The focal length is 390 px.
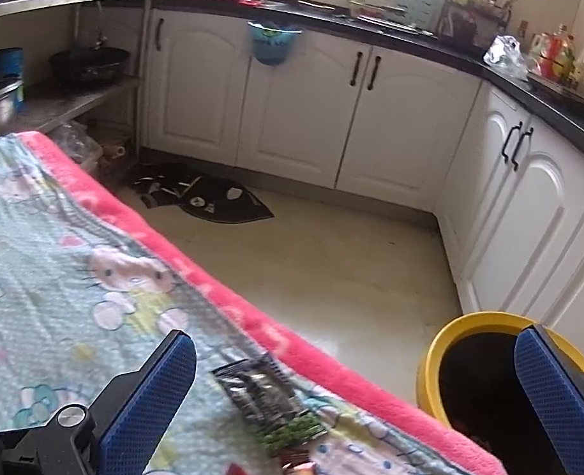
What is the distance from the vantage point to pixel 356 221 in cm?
157.8

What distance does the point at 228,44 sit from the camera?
1.282 m

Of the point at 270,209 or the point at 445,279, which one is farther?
the point at 270,209

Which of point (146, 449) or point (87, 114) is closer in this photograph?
point (146, 449)

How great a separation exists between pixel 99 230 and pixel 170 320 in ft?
0.456

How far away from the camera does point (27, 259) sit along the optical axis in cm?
33.0

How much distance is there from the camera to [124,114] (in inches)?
57.16

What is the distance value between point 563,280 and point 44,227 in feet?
2.692

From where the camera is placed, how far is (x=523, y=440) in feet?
1.509

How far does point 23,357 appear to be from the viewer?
0.250 metres

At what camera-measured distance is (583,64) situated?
45.63 inches

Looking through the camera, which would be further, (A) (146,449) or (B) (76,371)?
(B) (76,371)

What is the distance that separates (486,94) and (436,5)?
0.680 metres

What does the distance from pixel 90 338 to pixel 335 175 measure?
1.329 metres

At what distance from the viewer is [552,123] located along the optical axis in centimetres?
68.9

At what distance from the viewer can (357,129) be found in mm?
1396

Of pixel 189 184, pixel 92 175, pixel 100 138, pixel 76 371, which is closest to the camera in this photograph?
pixel 76 371

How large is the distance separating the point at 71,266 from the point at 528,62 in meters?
1.530

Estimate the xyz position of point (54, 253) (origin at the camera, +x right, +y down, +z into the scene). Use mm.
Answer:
(-241, 17, 344)

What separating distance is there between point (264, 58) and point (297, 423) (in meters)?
1.240

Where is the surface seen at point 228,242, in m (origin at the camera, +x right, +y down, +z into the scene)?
(-0.219, 0.019, 1.340)

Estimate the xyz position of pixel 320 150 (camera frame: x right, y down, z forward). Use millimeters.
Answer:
(103, -331, 1471)

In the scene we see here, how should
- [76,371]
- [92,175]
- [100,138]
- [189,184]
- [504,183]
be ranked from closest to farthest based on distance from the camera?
[76,371]
[504,183]
[92,175]
[100,138]
[189,184]
